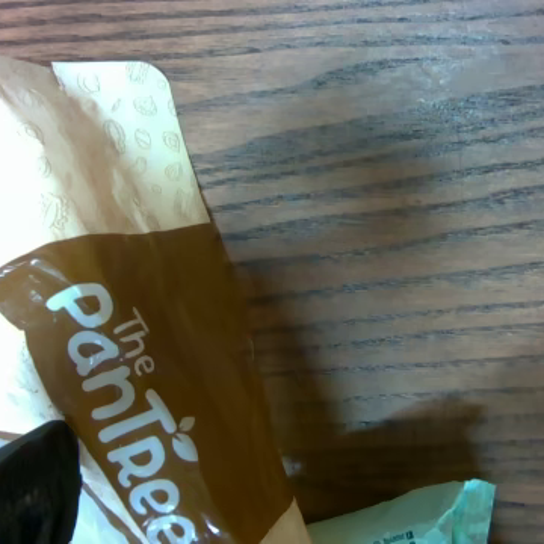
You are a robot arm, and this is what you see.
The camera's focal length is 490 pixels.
How far must I push the gripper forward so the fingertips line up with the packet seen at x=52, y=302? [centimetres] Digits only.
0.7
Which way, up or down in the wrist camera picture, should the jaws move so they point straight at the packet seen at x=52, y=302?
up
Which way should I jog the tool to line it up with the packet seen at x=52, y=302, left or right?
left
